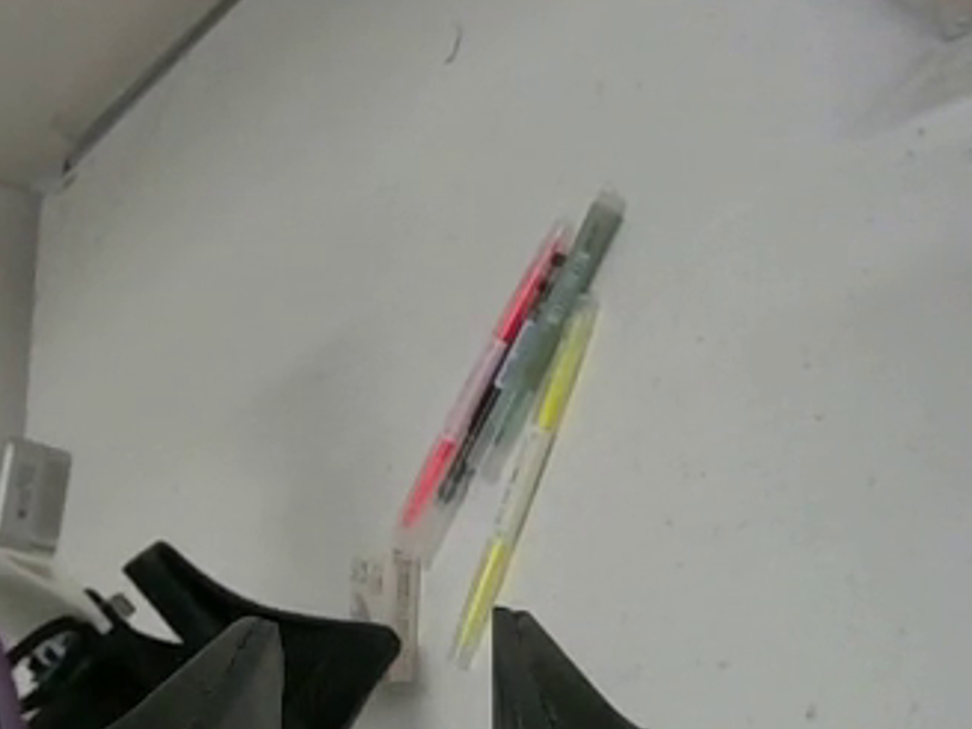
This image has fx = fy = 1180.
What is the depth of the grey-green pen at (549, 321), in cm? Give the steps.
Real size ≈ 11.4 cm
Edge pixels: (482, 460), (611, 197)
Size in the image = √((611 - 482)² + (460 - 197)²) = 293 px
Distance from the camera = focal length · real size / size in the image = 1180 · 11.4 / 293 = 45.9 cm
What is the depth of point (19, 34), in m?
0.80
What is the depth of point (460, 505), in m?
0.49
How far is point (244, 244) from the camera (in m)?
0.67
